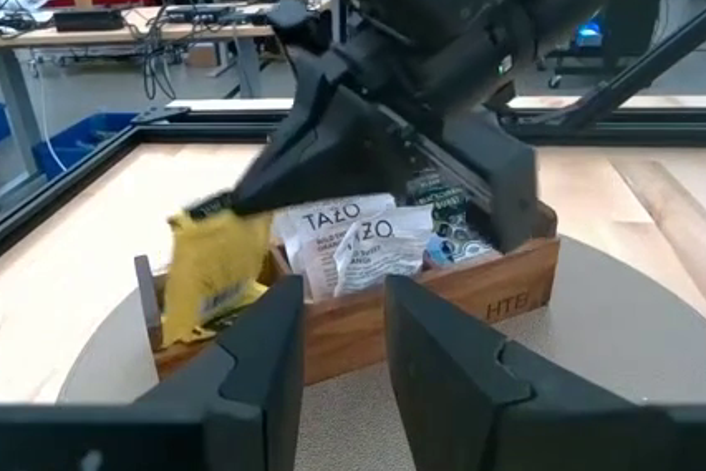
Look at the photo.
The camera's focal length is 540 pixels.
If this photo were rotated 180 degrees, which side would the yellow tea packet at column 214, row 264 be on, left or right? Right.
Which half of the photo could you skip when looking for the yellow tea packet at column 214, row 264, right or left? Right.
